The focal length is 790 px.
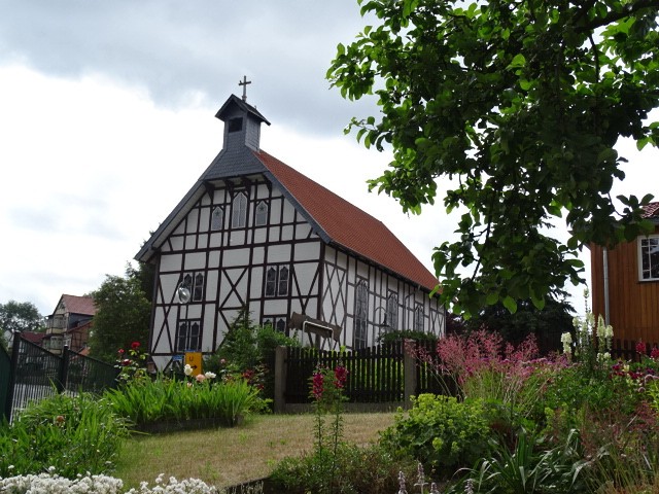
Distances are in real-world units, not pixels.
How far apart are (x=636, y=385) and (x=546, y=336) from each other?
2314 cm

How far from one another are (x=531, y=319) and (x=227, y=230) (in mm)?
13784

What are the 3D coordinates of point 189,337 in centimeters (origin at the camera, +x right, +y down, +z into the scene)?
(-511, 330, 2892)

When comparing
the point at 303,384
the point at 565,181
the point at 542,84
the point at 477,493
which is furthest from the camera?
the point at 303,384

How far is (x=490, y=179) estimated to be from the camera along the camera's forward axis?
6074mm

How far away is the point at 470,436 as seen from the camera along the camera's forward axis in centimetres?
749

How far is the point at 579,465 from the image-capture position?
618 cm

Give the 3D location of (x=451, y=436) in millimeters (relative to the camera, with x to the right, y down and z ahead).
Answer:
(1156, 1799, 7480)

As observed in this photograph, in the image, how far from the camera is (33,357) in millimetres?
11867

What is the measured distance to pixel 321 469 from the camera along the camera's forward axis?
714 centimetres

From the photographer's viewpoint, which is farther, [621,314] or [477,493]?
[621,314]

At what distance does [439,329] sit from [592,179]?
109 ft

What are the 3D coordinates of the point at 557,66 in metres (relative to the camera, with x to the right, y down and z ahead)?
(1.57, -1.24, 5.44)

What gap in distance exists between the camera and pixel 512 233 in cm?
579

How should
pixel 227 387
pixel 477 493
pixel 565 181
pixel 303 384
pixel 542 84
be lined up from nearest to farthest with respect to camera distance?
1. pixel 565 181
2. pixel 542 84
3. pixel 477 493
4. pixel 227 387
5. pixel 303 384

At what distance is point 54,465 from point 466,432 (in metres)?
4.05

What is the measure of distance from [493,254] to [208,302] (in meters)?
23.8

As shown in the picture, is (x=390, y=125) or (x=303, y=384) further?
(x=303, y=384)

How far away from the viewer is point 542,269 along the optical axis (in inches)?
204

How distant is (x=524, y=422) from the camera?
26.4 feet

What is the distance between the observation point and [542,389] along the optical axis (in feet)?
29.1

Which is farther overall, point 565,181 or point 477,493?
point 477,493

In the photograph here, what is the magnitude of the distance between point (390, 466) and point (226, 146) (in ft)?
78.7
